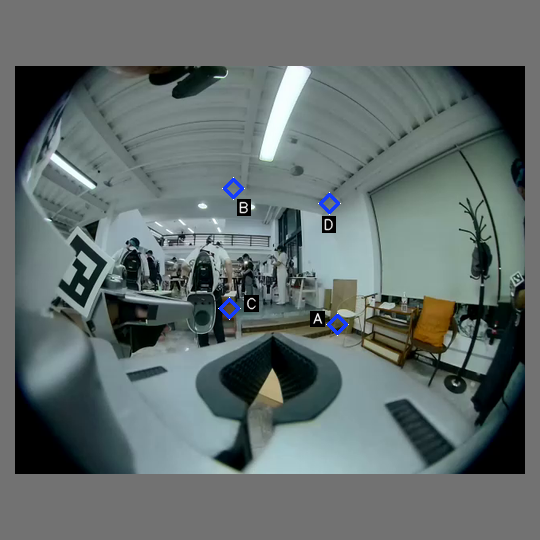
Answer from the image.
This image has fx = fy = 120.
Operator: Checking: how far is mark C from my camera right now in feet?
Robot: Around 6.1 feet.
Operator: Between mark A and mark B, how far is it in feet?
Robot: They're about 11.3 feet apart.
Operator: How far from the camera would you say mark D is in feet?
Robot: Depth: 7.8 feet.
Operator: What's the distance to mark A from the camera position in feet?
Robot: About 7.0 feet from the camera.
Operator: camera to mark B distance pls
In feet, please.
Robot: Estimated at 6.8 feet.
